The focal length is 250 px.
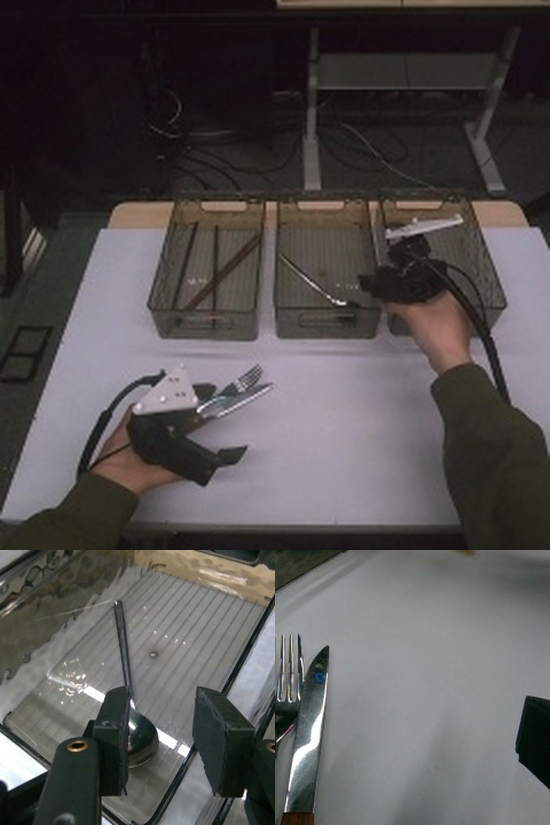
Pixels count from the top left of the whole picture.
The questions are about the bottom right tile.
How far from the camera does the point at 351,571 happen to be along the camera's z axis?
9.71 inches

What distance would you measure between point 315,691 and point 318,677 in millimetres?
11

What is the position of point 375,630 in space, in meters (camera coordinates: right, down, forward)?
(-0.030, -0.045, 0.197)

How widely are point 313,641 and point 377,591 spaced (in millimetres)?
89

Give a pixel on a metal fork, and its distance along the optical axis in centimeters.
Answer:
(283,671), 15.2 centimeters

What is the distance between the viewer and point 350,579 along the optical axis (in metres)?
0.236

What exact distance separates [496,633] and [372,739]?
0.150 meters

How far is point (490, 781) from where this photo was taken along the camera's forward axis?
0.462ft

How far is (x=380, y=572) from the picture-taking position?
25.5 centimetres

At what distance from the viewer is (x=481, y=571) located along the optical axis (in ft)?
0.980

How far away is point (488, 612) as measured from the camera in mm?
246

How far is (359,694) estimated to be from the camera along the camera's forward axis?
156mm

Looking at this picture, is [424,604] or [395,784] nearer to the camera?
[395,784]

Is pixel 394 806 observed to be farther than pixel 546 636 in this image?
No

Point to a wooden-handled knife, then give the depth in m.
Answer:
(312, 716), 0.133 m

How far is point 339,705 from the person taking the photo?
147mm

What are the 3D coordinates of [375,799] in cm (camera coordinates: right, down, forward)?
(-1.8, 5.4, 11.9)

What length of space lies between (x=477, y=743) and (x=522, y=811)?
0.130 feet

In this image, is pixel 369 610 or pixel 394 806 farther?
pixel 369 610
